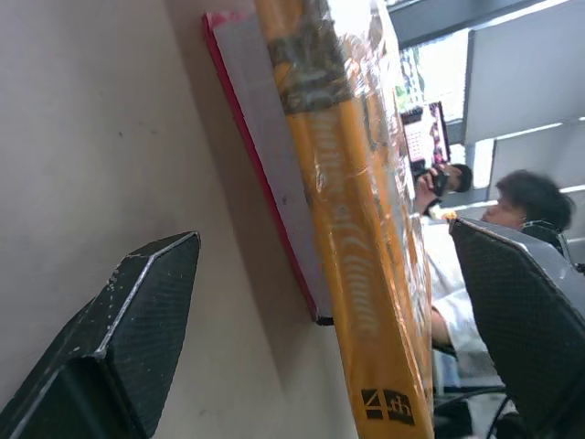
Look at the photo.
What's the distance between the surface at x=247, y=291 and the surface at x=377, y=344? approximately 53 mm
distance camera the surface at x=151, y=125 approximately 107 mm
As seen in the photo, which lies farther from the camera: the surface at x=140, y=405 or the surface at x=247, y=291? the surface at x=247, y=291
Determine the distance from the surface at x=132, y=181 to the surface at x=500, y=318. approximately 97 mm
